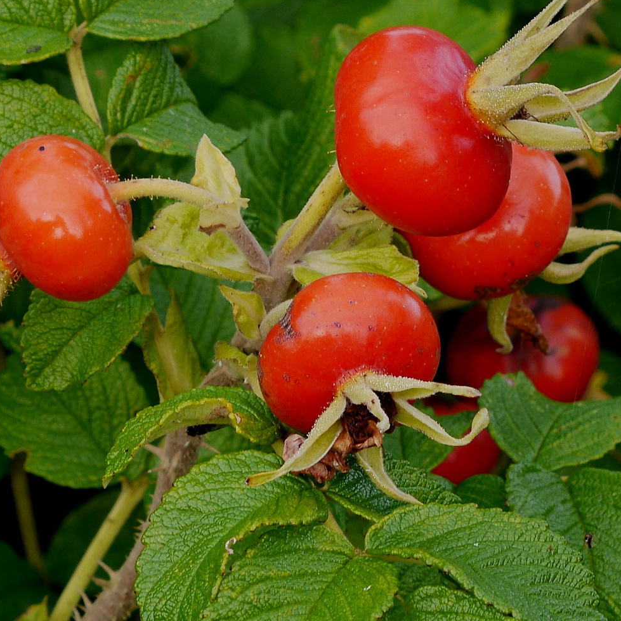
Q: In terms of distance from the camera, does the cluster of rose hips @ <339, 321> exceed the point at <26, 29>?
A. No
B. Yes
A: A
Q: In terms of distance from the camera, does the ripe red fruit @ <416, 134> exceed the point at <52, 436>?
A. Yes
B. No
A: B
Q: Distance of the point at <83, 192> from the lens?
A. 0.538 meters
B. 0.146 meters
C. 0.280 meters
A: B
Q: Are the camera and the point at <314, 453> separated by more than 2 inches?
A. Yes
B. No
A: A
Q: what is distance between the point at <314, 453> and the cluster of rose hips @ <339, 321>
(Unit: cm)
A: 1.5 centimeters
